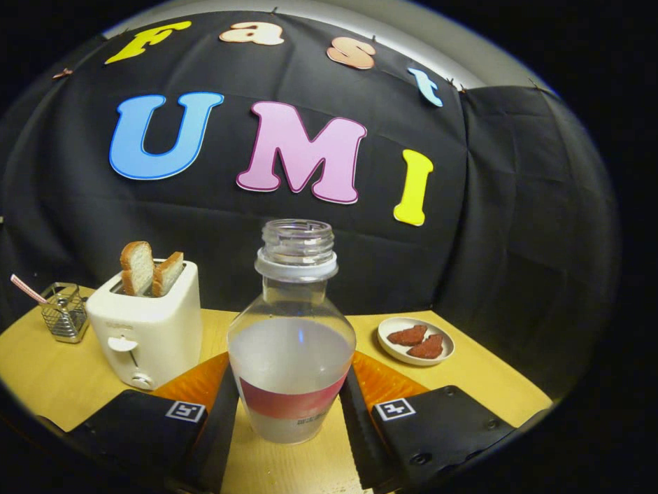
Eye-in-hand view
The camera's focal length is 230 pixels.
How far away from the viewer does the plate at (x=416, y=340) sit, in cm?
approx. 45.2 cm
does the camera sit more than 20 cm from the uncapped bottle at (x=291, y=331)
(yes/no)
no
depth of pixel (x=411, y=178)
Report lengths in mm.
approx. 742 mm
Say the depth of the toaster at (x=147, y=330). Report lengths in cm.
approx. 15.8 cm
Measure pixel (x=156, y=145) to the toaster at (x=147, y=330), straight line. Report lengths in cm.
approx. 52.0 cm
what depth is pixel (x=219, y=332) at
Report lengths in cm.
approx. 38.1 cm
